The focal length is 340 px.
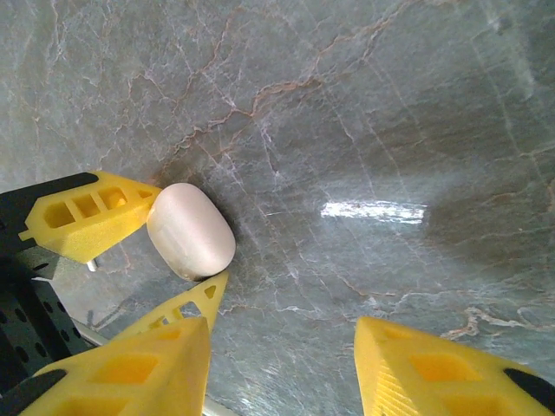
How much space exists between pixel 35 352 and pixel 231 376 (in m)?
0.14

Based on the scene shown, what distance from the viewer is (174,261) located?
0.16 metres

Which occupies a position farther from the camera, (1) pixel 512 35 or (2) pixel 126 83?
(2) pixel 126 83

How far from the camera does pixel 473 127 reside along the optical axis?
83 mm

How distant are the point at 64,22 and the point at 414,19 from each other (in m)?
0.17

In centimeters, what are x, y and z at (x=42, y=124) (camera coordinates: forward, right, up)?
(23.6, -16.7, 5.7)

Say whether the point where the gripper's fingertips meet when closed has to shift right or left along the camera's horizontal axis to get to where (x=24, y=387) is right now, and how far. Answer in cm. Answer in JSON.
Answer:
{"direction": "left", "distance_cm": 4.5}

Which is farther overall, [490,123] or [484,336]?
[484,336]

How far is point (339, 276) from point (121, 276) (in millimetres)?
211

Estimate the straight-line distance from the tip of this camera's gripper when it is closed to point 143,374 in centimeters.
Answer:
3.7

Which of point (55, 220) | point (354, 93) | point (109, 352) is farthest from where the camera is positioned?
point (55, 220)

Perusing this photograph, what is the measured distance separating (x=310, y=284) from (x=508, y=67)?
102 mm

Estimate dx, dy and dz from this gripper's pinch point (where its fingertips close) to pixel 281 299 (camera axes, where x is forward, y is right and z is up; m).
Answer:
(0.067, 0.000, -0.009)

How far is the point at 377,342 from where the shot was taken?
0.244 feet

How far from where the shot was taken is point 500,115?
0.08m

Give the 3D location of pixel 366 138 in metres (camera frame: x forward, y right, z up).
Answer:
(0.100, 0.025, 0.020)

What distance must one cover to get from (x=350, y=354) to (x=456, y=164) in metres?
0.10

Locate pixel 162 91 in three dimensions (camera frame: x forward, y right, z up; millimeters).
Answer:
(145, -51, 49)

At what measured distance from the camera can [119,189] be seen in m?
0.16

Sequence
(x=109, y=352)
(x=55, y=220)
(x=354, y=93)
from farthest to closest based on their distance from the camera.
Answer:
(x=55, y=220), (x=354, y=93), (x=109, y=352)

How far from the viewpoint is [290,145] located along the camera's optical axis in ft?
0.39

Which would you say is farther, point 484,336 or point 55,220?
point 55,220

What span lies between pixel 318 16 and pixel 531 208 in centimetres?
7.5

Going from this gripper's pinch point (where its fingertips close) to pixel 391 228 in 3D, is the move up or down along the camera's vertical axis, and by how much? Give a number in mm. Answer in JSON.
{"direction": "up", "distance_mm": 28}

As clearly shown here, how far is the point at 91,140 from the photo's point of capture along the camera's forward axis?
0.20m

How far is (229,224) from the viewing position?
158 millimetres

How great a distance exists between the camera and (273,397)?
0.687 ft
